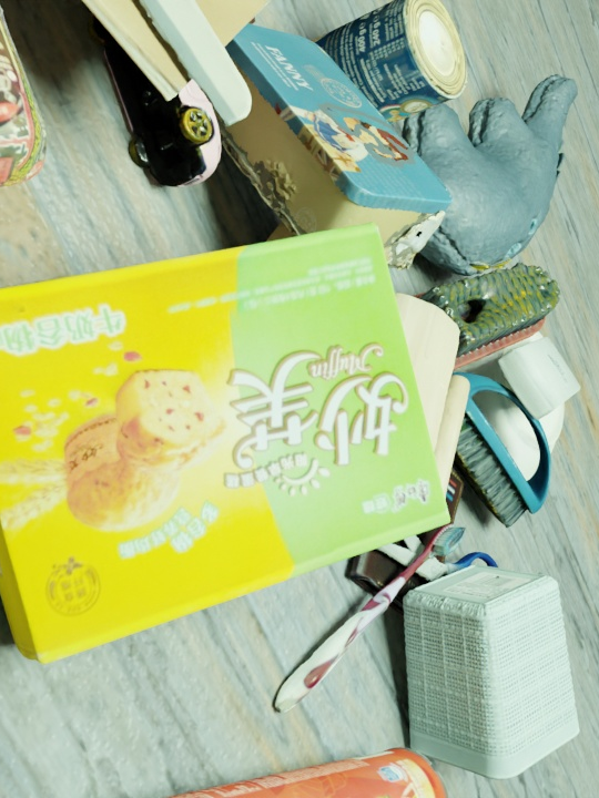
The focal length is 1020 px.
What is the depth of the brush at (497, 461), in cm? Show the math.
Opposite edges: (463, 374), (544, 502)
True size parallel to the image plane ≈ 11.8 cm
Size in the image = sqrt((544 - 463)^2 + (502 - 374)^2) = 151 px
Distance from the camera = focal length * true size / size in the image = 1020 * 11.8 / 151 = 79.7 cm
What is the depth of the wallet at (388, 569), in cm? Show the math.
Opposite edges: (345, 576), (465, 477)
True size parallel to the image plane ≈ 11.1 cm
Size in the image = sqrt((465 - 345)^2 + (576 - 477)^2) = 156 px
Distance from the camera = focal length * true size / size in the image = 1020 * 11.1 / 156 = 72.6 cm
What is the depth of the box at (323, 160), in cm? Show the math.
Opposite edges: (229, 47), (413, 258)
True size parallel to the image plane ≈ 16.9 cm
Size in the image = sqrt((413 - 229)^2 + (258 - 47)^2) = 280 px
Distance from the camera = focal length * true size / size in the image = 1020 * 16.9 / 280 = 61.6 cm
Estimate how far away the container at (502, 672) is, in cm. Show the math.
Opposite edges: (491, 566), (491, 777)
True size parallel to the image plane ≈ 14.2 cm
Size in the image = 777 - 566 = 211 px
Distance from the camera = focal length * true size / size in the image = 1020 * 14.2 / 211 = 68.6 cm
